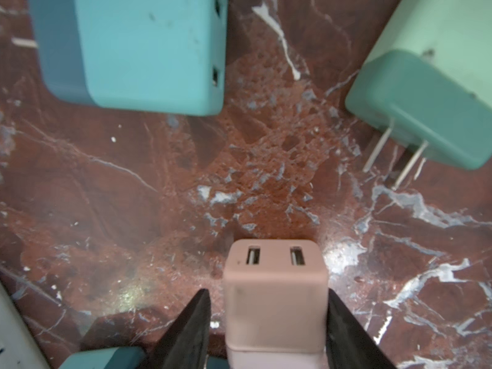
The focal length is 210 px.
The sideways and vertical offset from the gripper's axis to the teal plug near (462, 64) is 1.9 in right and 3.5 in up.
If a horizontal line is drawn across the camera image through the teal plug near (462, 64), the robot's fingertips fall below it.
